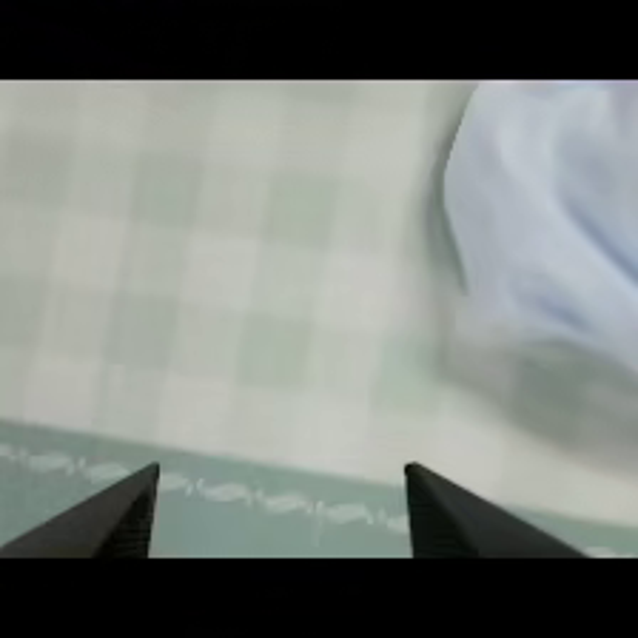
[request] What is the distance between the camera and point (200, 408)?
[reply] Around 15.3 in
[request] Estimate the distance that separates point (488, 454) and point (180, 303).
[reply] Around 8.0 in
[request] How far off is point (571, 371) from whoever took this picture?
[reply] Around 15.1 in
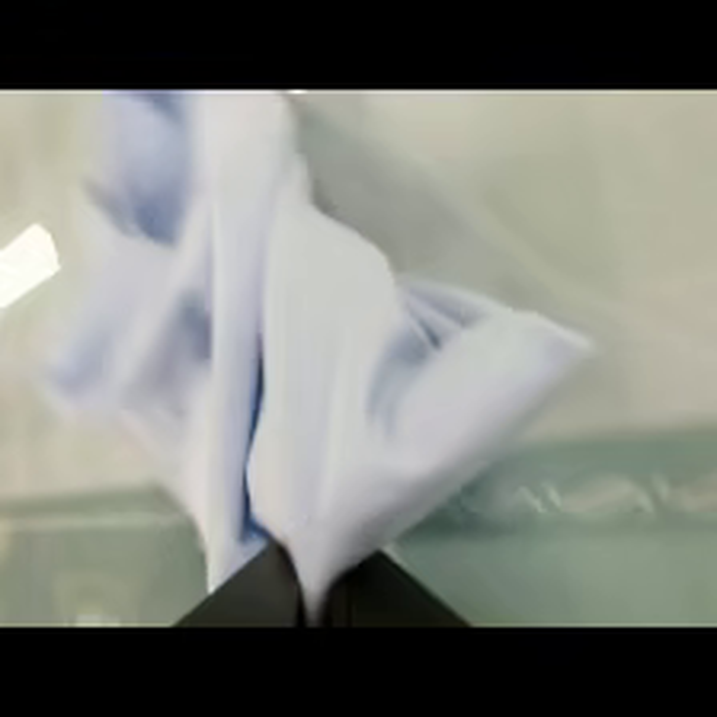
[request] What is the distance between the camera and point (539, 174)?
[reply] Around 9.1 in
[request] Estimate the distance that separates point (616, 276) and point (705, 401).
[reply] Around 1.7 in
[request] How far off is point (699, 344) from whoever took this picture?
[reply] Around 7.8 in
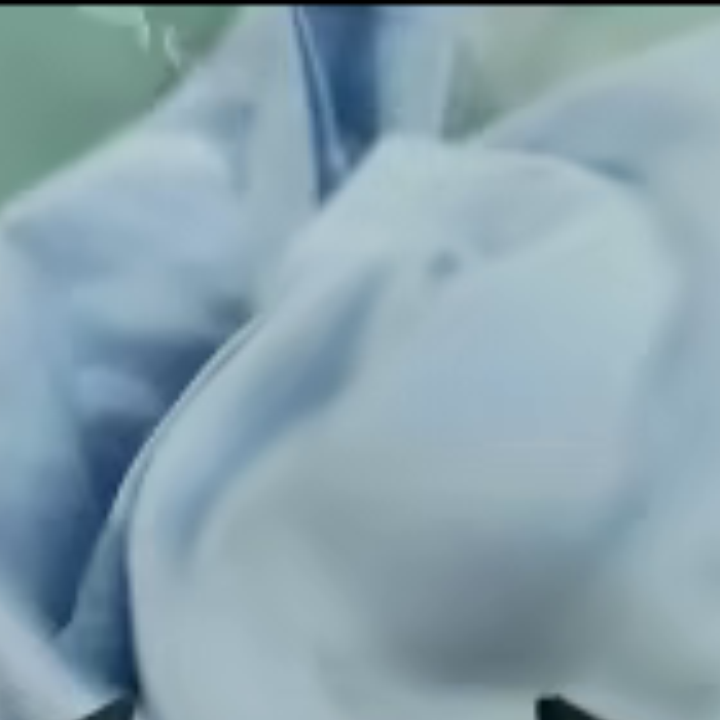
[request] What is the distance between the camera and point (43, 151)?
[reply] Around 12.5 in
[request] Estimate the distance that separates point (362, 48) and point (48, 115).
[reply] Around 3.4 in
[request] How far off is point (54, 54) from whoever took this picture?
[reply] Around 12.6 in
